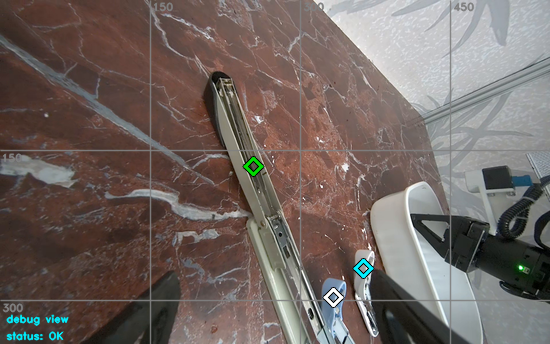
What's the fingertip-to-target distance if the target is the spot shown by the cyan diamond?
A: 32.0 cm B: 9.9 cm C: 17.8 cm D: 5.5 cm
C
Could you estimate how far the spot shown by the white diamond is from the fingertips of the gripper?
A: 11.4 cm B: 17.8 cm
A
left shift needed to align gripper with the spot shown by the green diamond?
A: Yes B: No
A
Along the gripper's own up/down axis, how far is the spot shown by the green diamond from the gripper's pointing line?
Up by 0.8 cm.
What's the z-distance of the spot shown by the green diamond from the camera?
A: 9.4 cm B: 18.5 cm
B
